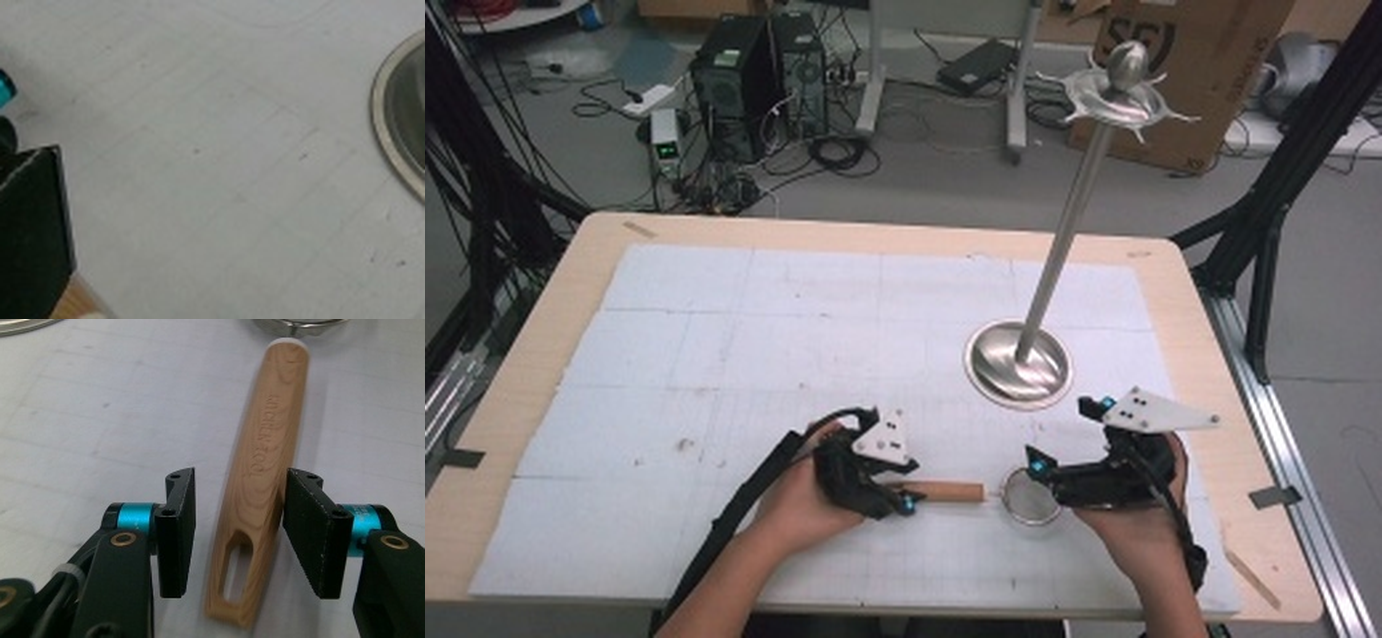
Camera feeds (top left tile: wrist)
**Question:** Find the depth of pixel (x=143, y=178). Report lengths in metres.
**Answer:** 0.230

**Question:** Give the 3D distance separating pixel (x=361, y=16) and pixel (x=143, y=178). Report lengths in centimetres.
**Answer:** 14.4

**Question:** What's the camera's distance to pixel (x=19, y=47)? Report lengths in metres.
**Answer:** 0.301

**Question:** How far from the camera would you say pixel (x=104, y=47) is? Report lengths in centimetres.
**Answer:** 29.2

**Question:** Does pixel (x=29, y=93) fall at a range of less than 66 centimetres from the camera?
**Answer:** yep

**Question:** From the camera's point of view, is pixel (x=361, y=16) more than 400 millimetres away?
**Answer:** nope

